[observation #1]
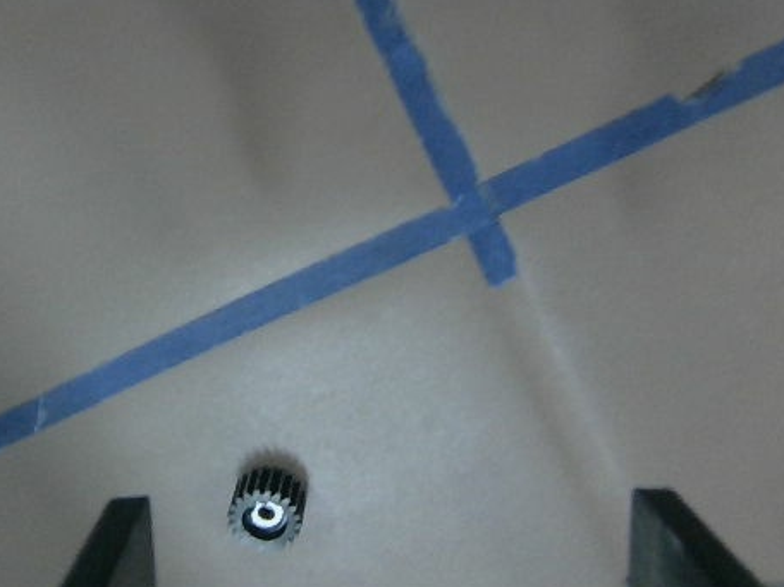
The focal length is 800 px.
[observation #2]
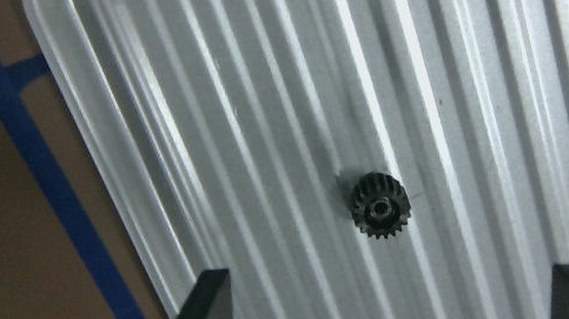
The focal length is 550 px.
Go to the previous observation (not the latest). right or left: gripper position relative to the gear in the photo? right
